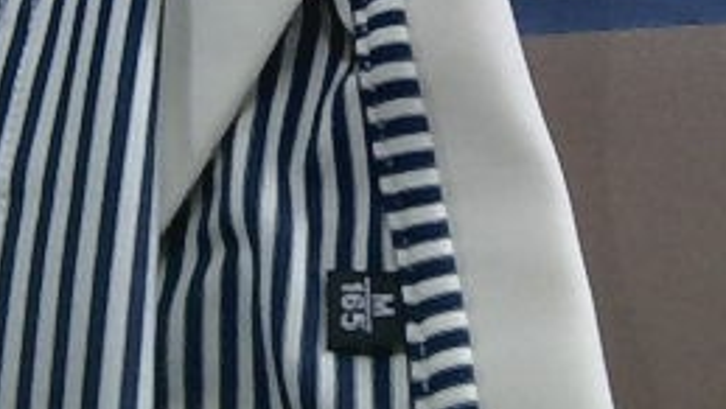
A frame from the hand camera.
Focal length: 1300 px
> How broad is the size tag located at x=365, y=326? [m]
0.013 m.
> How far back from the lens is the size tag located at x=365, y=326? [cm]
22.1 cm.
